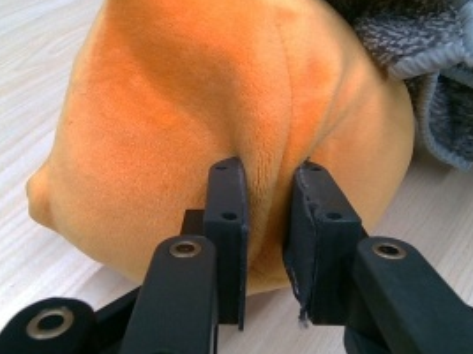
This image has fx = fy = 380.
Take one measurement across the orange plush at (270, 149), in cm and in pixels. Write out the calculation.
Real size ≈ 11.1 cm
Edges: (73, 75), (390, 194)
Apparent size = √((390 - 73)² + (194 - 75)²) = 339 px
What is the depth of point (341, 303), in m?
0.08
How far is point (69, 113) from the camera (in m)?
0.11
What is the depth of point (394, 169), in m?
0.13
